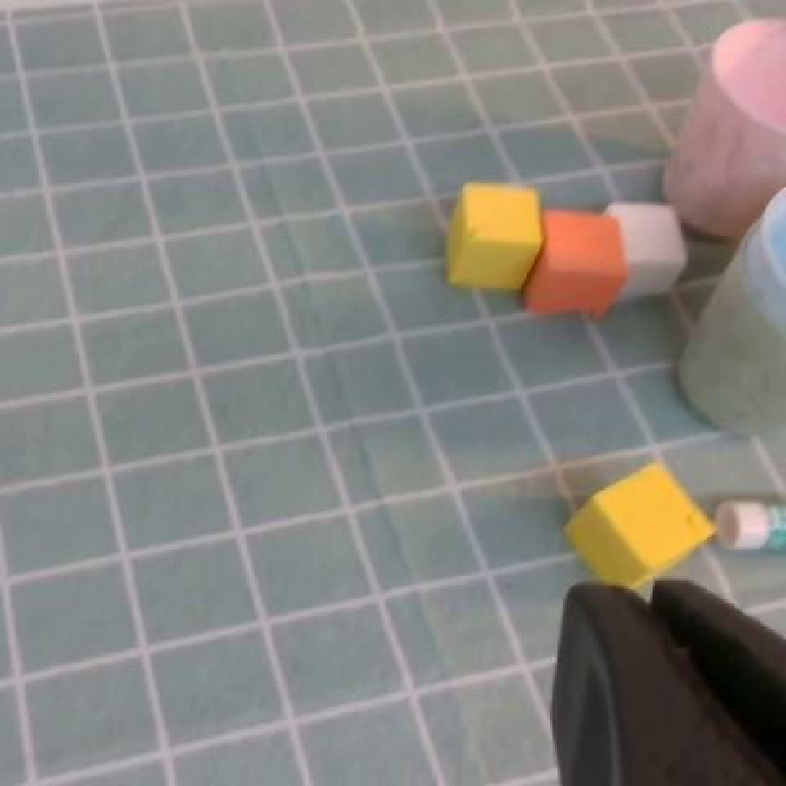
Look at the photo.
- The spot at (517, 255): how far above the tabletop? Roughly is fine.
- About 1 in
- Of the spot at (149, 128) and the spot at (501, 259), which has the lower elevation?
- The spot at (149, 128)
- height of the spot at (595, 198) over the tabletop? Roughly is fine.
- About 0 in
